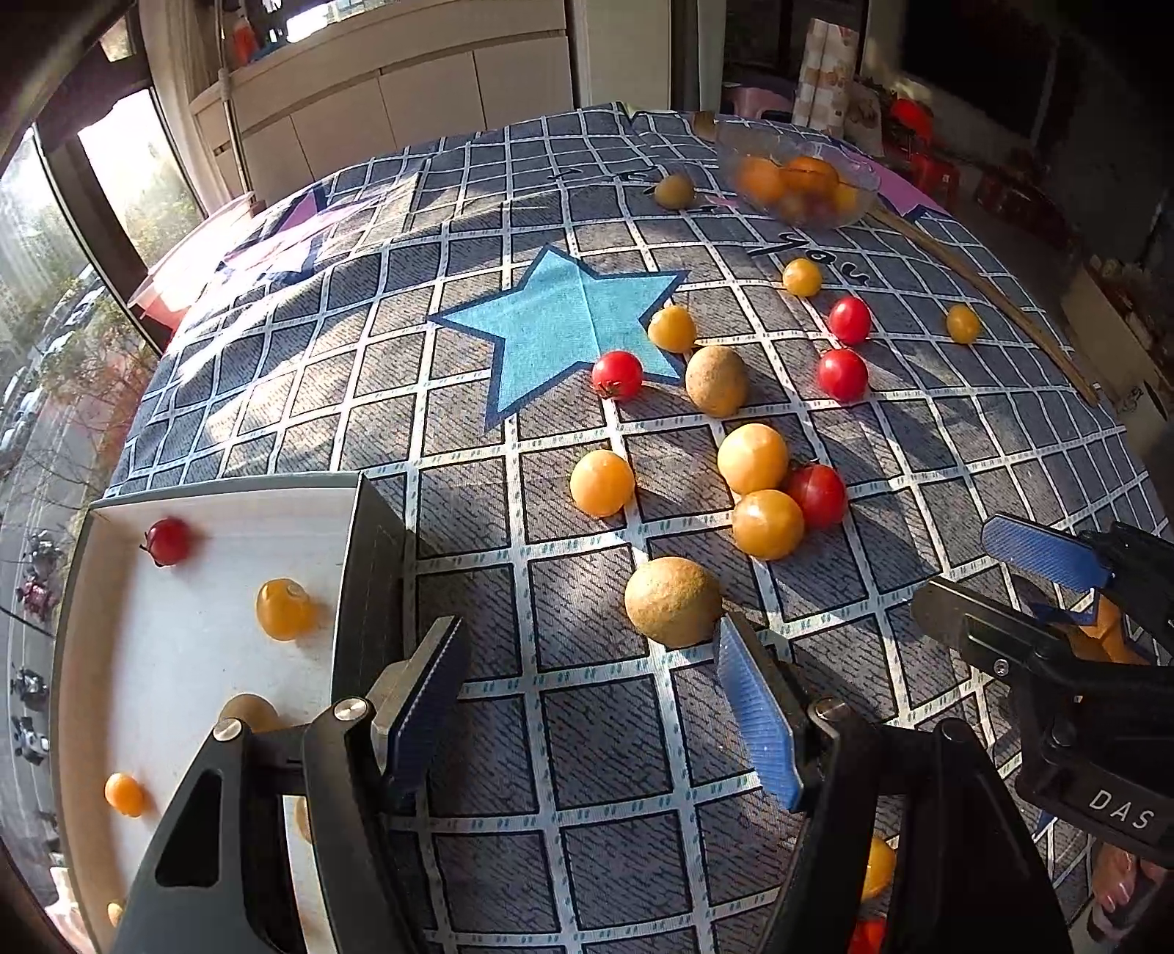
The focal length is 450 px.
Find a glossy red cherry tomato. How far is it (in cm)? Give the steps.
Pixel: (617, 376)
Edges: (593, 368), (642, 381)
Span in pixels = √((642 - 593)² + (381 - 368)²) = 51 px
True span ≈ 1.9 cm
Distance from the camera = focal length · true span / span in pixels = 450 · 1.9 / 51 = 16.8 cm
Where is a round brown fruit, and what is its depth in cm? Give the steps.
Pixel: (670, 594)
Edges: (655, 641), (692, 561)
Span in pixels = √((692 - 655)² + (641 - 561)²) = 88 px
True span ≈ 2.4 cm
Distance from the camera = focal length · true span / span in pixels = 450 · 2.4 / 88 = 12.3 cm
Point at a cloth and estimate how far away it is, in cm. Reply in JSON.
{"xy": [593, 809], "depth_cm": 10.9}
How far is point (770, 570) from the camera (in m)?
0.141
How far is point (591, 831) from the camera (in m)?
0.106
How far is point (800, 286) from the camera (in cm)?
20.1
